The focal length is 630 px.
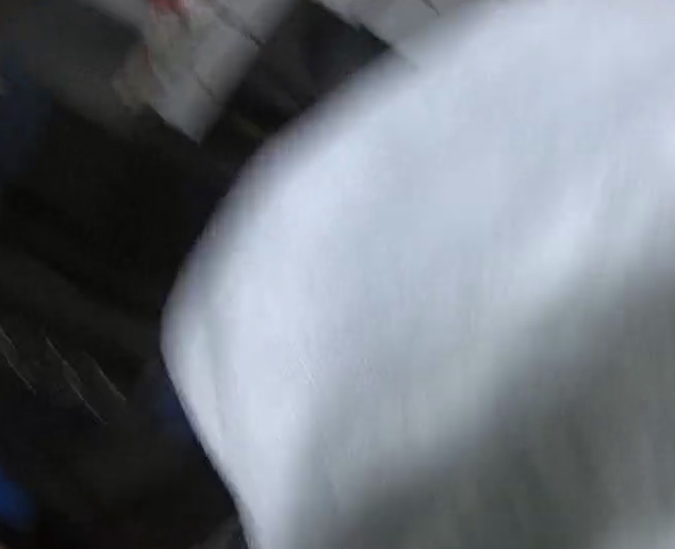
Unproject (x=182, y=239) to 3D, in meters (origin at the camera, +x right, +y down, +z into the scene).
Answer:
(-0.519, -0.124, 2.060)

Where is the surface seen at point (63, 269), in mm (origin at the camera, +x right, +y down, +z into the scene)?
(-1078, -53, 2310)

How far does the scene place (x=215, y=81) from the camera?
1606 mm

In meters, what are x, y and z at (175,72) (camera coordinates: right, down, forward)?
(-0.450, -0.547, 1.602)

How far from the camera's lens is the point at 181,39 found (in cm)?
153.4

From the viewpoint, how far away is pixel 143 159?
180.9 cm

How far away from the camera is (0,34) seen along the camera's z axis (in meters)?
1.629

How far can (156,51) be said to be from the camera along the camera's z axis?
5.492 ft

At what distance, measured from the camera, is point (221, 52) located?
154.0 centimetres

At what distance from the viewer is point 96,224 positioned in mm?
2067

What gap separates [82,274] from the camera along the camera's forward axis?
231.8 centimetres

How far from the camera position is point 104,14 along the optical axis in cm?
193.8
